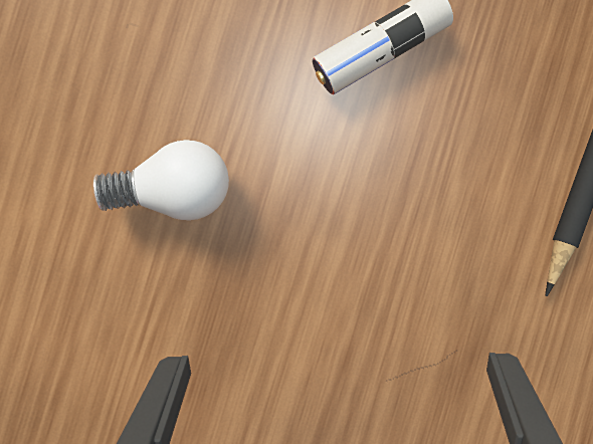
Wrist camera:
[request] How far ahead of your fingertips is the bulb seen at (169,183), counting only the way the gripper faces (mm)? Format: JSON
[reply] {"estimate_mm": 55}
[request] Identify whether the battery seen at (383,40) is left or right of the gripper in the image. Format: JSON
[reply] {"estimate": "right"}
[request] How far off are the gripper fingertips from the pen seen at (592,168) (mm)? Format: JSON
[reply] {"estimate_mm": 134}
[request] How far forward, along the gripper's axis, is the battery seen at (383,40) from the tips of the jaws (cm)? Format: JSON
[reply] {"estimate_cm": 10}
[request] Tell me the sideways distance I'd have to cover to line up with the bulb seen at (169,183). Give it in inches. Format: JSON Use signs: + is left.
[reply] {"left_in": 2}
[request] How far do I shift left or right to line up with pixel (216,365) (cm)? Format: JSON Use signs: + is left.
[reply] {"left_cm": 4}
